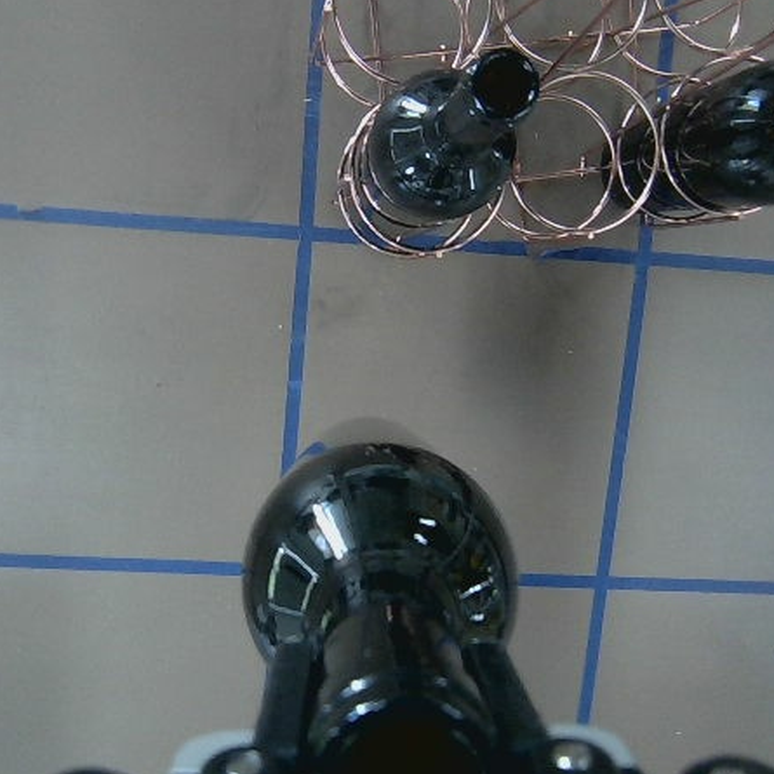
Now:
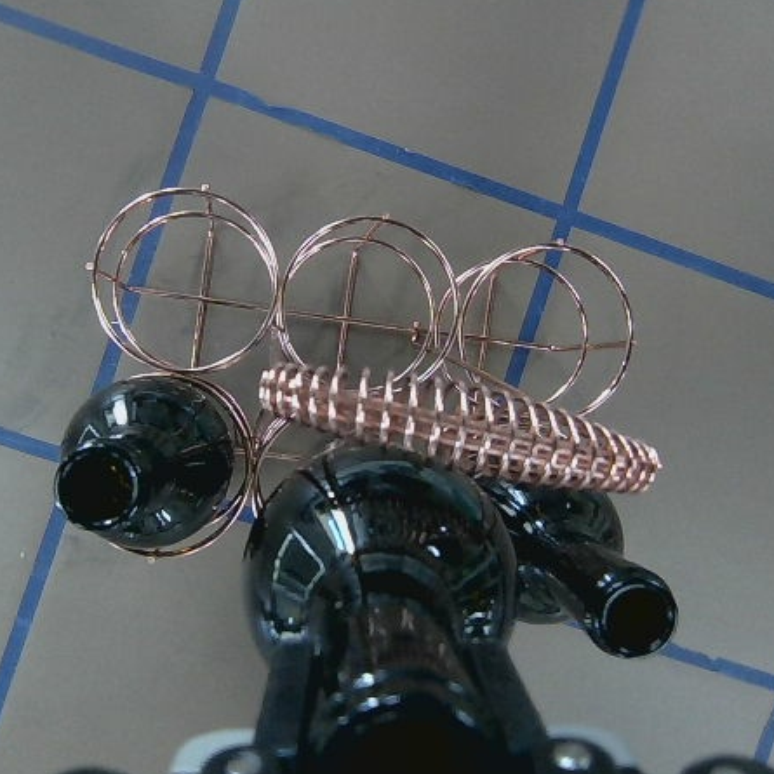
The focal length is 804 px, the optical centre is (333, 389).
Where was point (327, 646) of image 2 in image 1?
on the gripper
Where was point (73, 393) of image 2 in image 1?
[288, 173]
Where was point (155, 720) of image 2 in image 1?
[425, 440]
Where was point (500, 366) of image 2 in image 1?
[651, 55]
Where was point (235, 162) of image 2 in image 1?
out of view
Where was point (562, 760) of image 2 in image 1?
on the gripper
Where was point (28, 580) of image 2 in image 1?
[290, 347]
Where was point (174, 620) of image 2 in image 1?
[421, 351]
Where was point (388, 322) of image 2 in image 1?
[545, 39]
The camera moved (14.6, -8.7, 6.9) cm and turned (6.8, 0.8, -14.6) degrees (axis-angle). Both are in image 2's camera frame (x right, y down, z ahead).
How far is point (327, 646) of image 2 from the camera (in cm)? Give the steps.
Match in image 1: it moves with the camera, so can't triangulate
Depth by eye ≈ 15.0 cm
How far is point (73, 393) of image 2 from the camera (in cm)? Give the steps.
Match in image 1: (288, 173)
Lens distortion: small
Without the rotation = (288, 173) rotated by (-6.8, -0.8, 14.6) degrees = (321, 266)
Disparity in x = 321 − 73 = 248 px
Pixels from centre = 321 − 333 = -12 px
Depth = (focal length × move right − pixels from centre × move ahead) ÷ disparity = (804 × 14.6 − (-12) × 6.9) ÷ 248 = (11738.4 − (-82.8)) ÷ 248 = 11821.2 ÷ 248 = 47.7 cm
